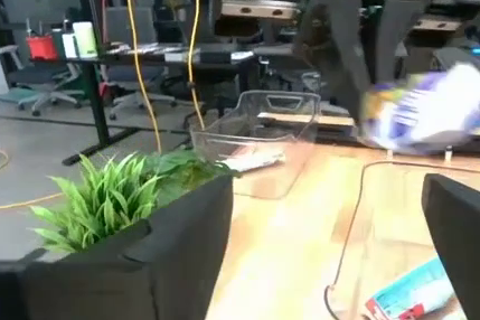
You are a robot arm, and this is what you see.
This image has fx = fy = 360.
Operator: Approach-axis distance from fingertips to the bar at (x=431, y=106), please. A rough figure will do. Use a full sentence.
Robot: The forward offset of the bar at (x=431, y=106) from the gripper's fingertips along the tool axis is 2cm.
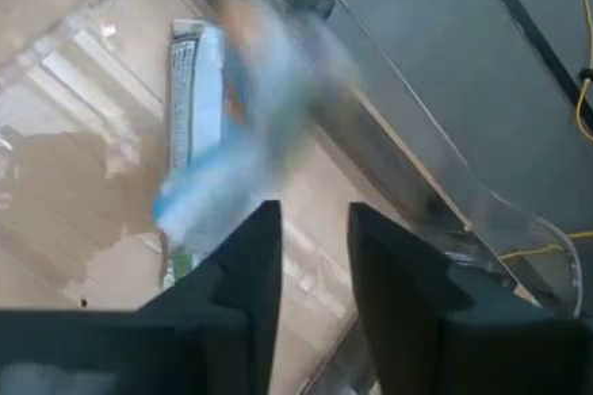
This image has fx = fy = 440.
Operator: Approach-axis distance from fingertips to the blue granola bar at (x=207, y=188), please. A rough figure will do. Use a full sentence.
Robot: The forward offset of the blue granola bar at (x=207, y=188) from the gripper's fingertips along the tool axis is 9cm.
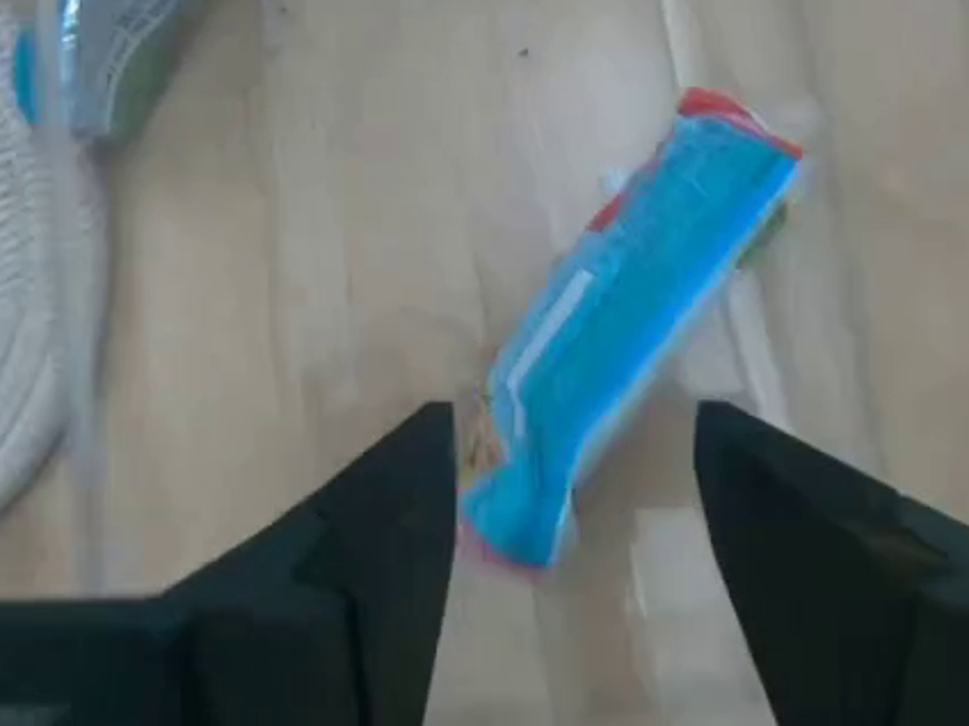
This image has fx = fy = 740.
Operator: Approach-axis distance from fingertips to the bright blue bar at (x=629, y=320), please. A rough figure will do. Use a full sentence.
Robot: The forward offset of the bright blue bar at (x=629, y=320) from the gripper's fingertips along the tool axis is 6cm.
